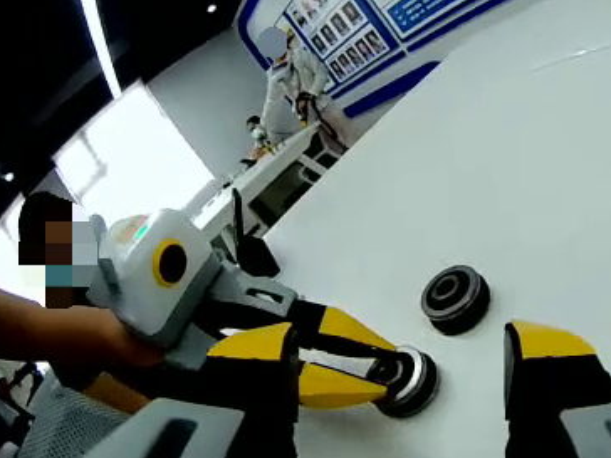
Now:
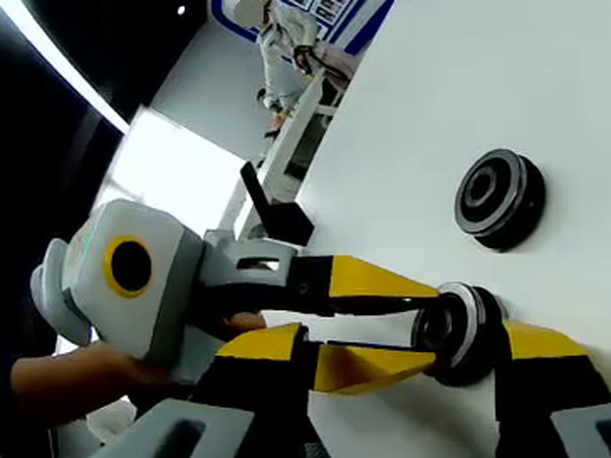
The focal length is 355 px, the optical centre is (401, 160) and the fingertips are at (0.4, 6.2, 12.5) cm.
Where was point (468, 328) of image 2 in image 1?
[412, 378]
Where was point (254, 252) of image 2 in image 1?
[262, 286]
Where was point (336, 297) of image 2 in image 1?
[322, 334]
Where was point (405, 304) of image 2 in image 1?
[369, 352]
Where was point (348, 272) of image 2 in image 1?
[335, 319]
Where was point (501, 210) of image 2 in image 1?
[455, 307]
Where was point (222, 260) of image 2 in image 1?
[234, 284]
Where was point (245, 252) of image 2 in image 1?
[255, 284]
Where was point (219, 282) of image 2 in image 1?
[228, 299]
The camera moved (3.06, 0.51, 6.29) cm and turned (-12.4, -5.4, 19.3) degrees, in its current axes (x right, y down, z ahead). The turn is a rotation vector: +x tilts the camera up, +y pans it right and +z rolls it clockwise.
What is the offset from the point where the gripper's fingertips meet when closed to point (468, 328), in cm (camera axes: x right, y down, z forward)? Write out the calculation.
In image 1: (412, 378)
Lens distortion: too large to triangulate
Depth ≈ 11.9 cm
Right of the camera ≈ 2.5 cm
Down from the camera ≈ 6.2 cm
Offset = (right, down, depth) − fingertips = (2.5, 6.2, 11.9) − (0.4, 6.2, 12.5) = (2.1, 0.0, -0.6) cm
Between the fingers? maybe
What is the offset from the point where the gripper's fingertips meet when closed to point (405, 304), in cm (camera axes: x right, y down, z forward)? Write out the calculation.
In image 1: (369, 352)
Lens distortion: too large to triangulate
Depth ≈ 14.2 cm
Right of the camera ≈ 0.2 cm
Down from the camera ≈ 6.1 cm
Offset = (right, down, depth) − fingertips = (0.2, 6.1, 14.2) − (0.4, 6.2, 12.5) = (-0.2, -0.1, 1.7) cm
Between the fingers? no
